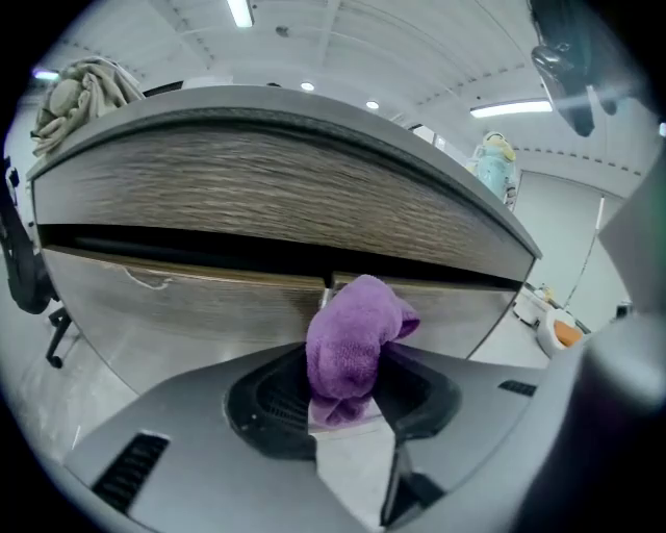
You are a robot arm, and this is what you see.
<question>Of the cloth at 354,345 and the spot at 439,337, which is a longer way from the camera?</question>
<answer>The spot at 439,337.</answer>
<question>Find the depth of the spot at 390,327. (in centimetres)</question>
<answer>8.0 cm.</answer>
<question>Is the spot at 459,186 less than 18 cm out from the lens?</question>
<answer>Yes.</answer>
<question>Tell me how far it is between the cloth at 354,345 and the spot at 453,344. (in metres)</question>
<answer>0.235 m.</answer>
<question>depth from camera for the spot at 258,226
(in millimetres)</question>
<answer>68 mm.</answer>
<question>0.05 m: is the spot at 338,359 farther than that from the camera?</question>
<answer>Yes.</answer>
